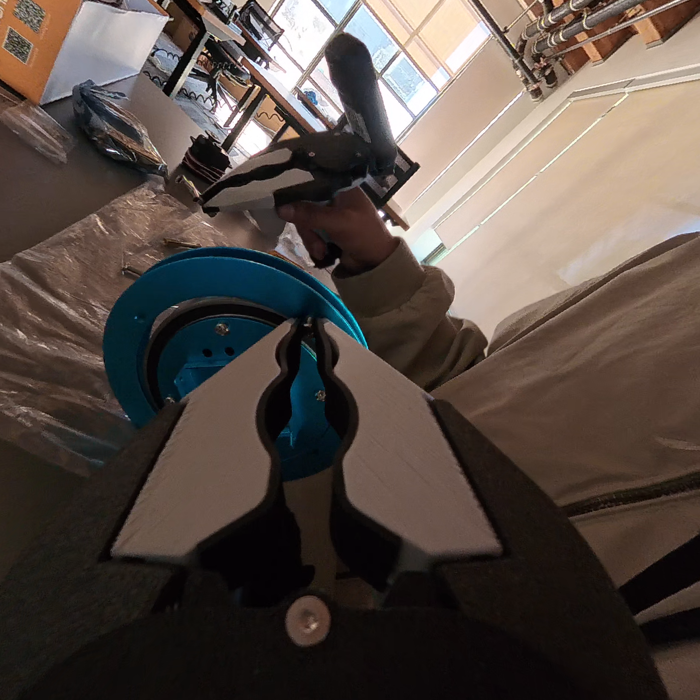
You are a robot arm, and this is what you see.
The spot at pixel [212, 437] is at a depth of 81 millimetres.
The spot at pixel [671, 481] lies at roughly 208 millimetres from the camera.
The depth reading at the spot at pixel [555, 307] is 368 millimetres.
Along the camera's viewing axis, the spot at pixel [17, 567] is 56 millimetres out.
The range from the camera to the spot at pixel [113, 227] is 284 millimetres.
